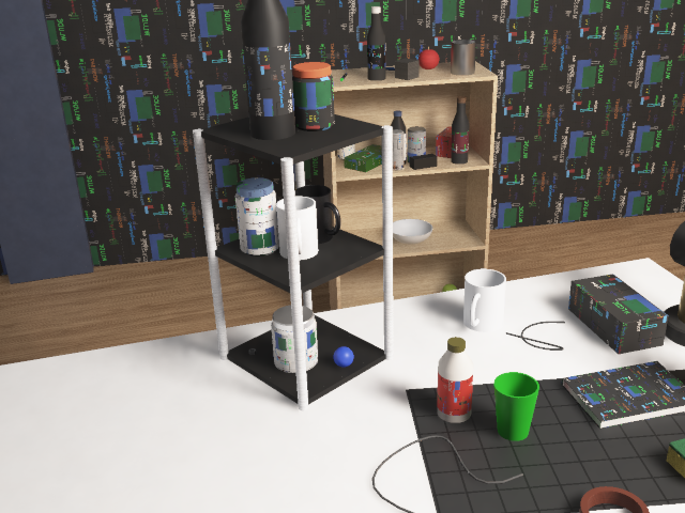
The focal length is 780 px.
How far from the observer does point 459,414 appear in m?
1.330

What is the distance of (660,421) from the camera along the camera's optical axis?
1.323m

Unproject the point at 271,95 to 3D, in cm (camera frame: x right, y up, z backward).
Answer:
(-11.4, 25.9, -125.0)

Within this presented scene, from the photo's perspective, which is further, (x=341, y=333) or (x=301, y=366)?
(x=341, y=333)

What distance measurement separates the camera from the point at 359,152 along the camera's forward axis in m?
2.767

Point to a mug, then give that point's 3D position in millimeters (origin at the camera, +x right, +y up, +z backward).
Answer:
(484, 300), at (286, -90, -1572)

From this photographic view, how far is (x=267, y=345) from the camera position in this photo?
5.127ft

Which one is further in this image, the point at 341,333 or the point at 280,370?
the point at 341,333

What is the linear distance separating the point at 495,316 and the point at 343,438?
1.498 feet

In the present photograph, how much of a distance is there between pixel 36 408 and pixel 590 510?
3.166ft

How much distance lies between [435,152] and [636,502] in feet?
6.211

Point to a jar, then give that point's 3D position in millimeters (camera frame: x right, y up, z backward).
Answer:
[313, 96], at (-49, 265, -1287)

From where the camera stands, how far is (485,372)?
1.473m

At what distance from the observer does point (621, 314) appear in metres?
1.512

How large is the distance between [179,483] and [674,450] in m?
0.775

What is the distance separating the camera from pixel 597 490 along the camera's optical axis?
1.148 metres

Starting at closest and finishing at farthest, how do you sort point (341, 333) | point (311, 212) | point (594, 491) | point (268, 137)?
point (594, 491), point (268, 137), point (311, 212), point (341, 333)

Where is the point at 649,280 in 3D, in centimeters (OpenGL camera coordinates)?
(70.2, -5.5, -178.1)

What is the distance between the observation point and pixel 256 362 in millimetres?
1508
